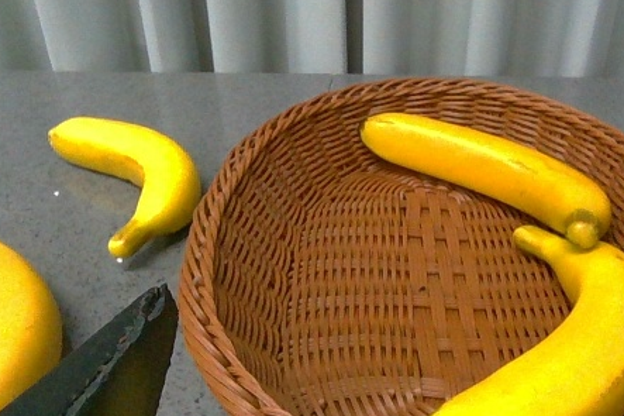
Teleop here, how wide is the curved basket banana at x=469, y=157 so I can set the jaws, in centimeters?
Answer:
It's about 3.7 centimeters across.
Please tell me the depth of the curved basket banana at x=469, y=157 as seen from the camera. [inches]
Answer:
14.7 inches.
